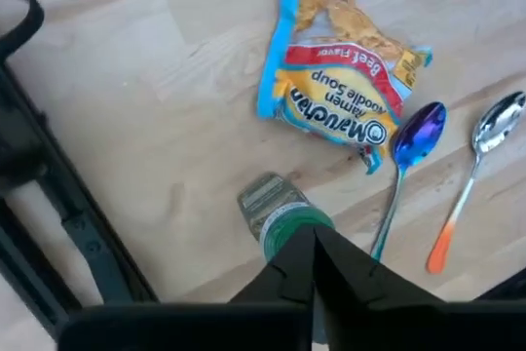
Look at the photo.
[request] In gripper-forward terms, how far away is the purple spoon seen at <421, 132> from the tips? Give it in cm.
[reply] approximately 18.1 centimetres
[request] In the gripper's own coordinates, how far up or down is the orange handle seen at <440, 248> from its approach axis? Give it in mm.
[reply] down by 128 millimetres
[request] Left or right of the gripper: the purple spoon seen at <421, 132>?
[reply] right
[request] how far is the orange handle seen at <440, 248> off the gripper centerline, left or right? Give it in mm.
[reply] right by 160 millimetres
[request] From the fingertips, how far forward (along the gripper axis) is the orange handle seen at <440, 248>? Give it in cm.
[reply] approximately 19.3 centimetres
